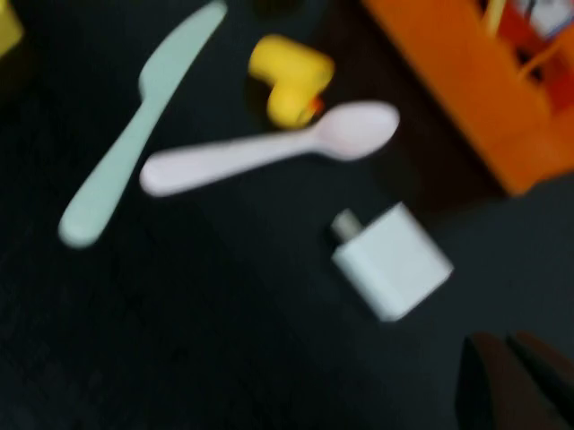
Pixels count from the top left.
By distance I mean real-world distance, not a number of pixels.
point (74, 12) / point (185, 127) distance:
9.5 cm
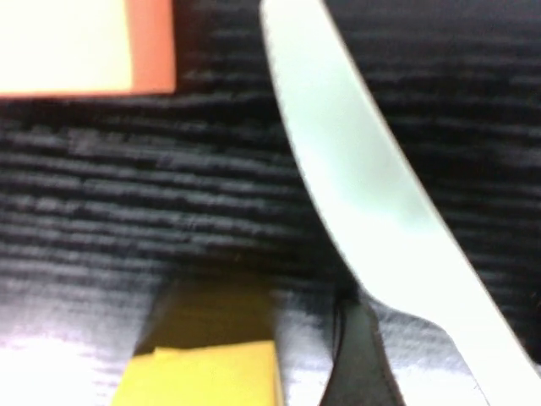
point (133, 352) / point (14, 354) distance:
3.2 cm
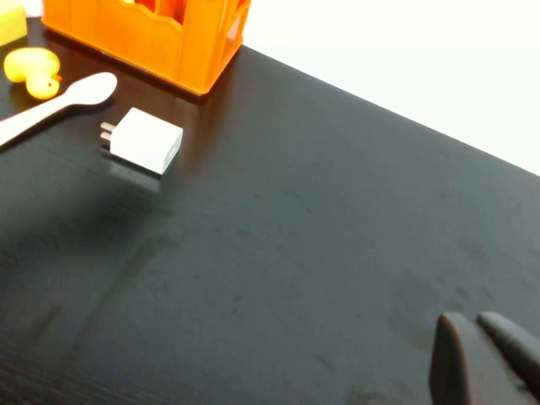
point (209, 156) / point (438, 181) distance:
28.5 cm
